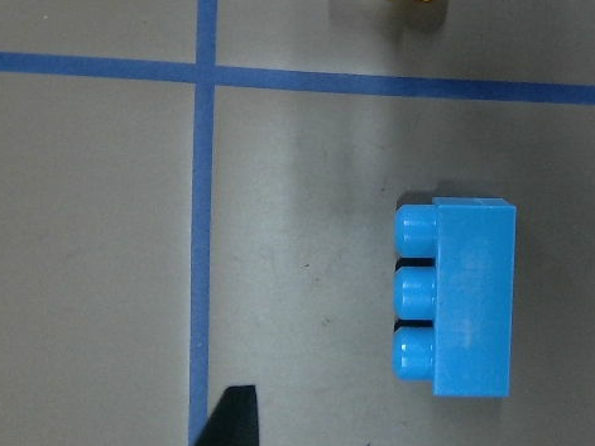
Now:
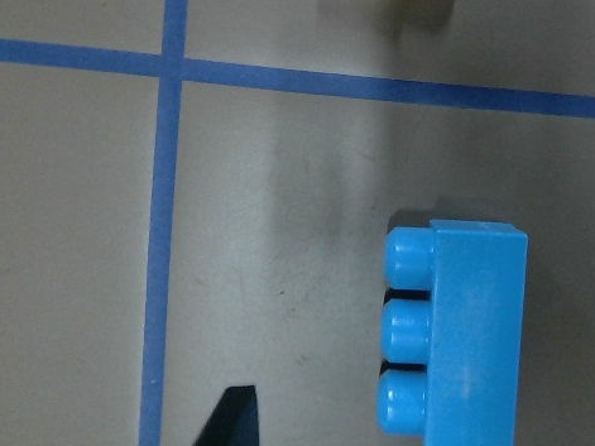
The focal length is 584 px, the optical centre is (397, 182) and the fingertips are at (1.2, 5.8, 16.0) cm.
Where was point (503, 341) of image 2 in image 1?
[498, 298]
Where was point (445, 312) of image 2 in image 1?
[447, 275]
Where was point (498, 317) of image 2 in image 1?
[492, 278]
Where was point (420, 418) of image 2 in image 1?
[429, 366]
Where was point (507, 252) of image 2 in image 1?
[499, 222]
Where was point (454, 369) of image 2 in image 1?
[456, 322]
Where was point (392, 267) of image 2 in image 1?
[401, 239]
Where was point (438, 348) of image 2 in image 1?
[443, 305]
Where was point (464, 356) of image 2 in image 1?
[465, 312]
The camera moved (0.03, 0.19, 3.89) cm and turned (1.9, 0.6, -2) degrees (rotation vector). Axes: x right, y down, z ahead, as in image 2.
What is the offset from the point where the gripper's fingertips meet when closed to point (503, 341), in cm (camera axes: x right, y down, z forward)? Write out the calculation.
Match in image 1: (498, 298)
Lens distortion: small
With the camera's turn undone = (498, 298) rotated by (-1.9, -0.6, 2) degrees = (488, 321)
Parallax in y = 321 - 341 = -20 px
Pixels from centre = 321 - 182 = 139 px
Depth = (focal length * move down - pixels from centre * move ahead) / parallax = (584 * 0.19 - 139 * 3.89) / (-20) = (110.96 - 540.71) / (-20) = -429.75 / (-20) = 21.5 cm
Right of the camera = (x - centre x) * depth / focal length = (503 - 397) * 21.5 / 584 = 3.9 cm
Down from the camera = (y - centre y) * depth / focal length = (341 - 182) * 21.5 / 584 = 5.9 cm
Offset = (right, down, depth) - fingertips = (3.9, 5.9, 21.5) - (1.2, 5.8, 16.0) = (2.7, 0.1, 5.5) cm
Between the fingers? no
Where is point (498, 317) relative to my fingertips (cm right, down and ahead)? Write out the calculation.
Match in image 1: (492, 278)
Lens distortion: small
With the camera's turn undone = (492, 278) rotated by (-1.9, -0.6, 2) degrees = (483, 301)
Parallax in y = 301 - 317 = -16 px
Pixels from centre = 301 - 182 = 119 px
Depth = (focal length * move down - pixels from centre * move ahead) / parallax = (584 * 0.19 - 119 * 3.89) / (-16) = (110.96 - 462.91) / (-16) = -351.95 / (-16) = 22.0 cm
Right of the camera = (x - centre x) * depth / focal length = (498 - 397) * 22.0 / 584 = 3.8 cm
Down from the camera = (y - centre y) * depth / focal length = (317 - 182) * 22.0 / 584 = 5.1 cm
Offset = (right, down, depth) - fingertips = (3.8, 5.1, 22.0) - (1.2, 5.8, 16.0) = (2.6, -0.7, 6.0) cm
Between the fingers? no
